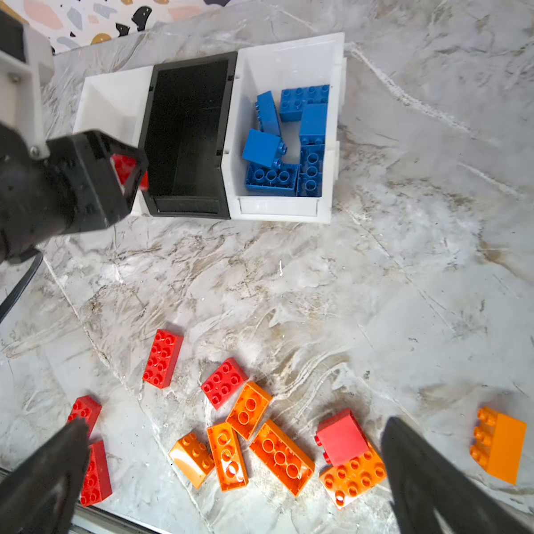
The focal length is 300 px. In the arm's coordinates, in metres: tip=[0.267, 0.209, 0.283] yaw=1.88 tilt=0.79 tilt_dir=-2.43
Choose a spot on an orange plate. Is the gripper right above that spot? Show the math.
Orange plate: pixel (231, 470)
Spot straight below the gripper: (319, 368)
Offset right in the image: about -0.104 m
Offset up in the image: about -0.106 m
Image right, in the arm's axes = (cos(yaw), sin(yaw)) = (cos(1.88), sin(1.88)) = (-0.304, 0.953)
Image up, in the arm's axes = (-sin(yaw), cos(yaw)) = (-0.953, -0.304)
Move = offset right * image right + offset up * image up = -0.104 * (-0.304, 0.953) + (-0.106) * (-0.953, -0.304) = (0.133, -0.067) m
New position = tip + move = (0.267, 0.209) + (0.133, -0.067) = (0.400, 0.142) m
Distance to move = sqrt(0.133^2 + (-0.067)^2) = 0.149 m
Lined up (within 0.02 m)? 0.149 >= 0.02, so no
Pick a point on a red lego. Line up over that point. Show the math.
Red lego: pixel (228, 379)
Spot straight below the gripper: (319, 368)
Offset right in the image: about -0.103 m
Offset up in the image: about -0.012 m
Image right, in the arm's axes = (cos(yaw), sin(yaw)) = (cos(1.88), sin(1.88)) = (-0.304, 0.953)
Image up, in the arm's axes = (-sin(yaw), cos(yaw)) = (-0.953, -0.304)
Move = offset right * image right + offset up * image up = -0.103 * (-0.304, 0.953) + (-0.012) * (-0.953, -0.304) = (0.043, -0.095) m
New position = tip + move = (0.267, 0.209) + (0.043, -0.095) = (0.310, 0.114) m
Distance to move = sqrt(0.043^2 + (-0.095)^2) = 0.104 m
Already lined up (within 0.02 m)? 0.104 >= 0.02, so no
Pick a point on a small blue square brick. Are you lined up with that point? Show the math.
Small blue square brick: pixel (264, 151)
Spot straight below the gripper: (319, 368)
Offset right in the image: about -0.041 m
Offset up in the image: about 0.229 m
Image right, in the arm's axes = (cos(yaw), sin(yaw)) = (cos(1.88), sin(1.88)) = (-0.304, 0.953)
Image up, in the arm's axes = (-sin(yaw), cos(yaw)) = (-0.953, -0.304)
Move = offset right * image right + offset up * image up = -0.041 * (-0.304, 0.953) + 0.229 * (-0.953, -0.304) = (-0.206, -0.109) m
New position = tip + move = (0.267, 0.209) + (-0.206, -0.109) = (0.061, 0.100) m
Distance to move = sqrt((-0.206)^2 + (-0.109)^2) = 0.233 m
Lined up (within 0.02 m)? 0.233 >= 0.02, so no
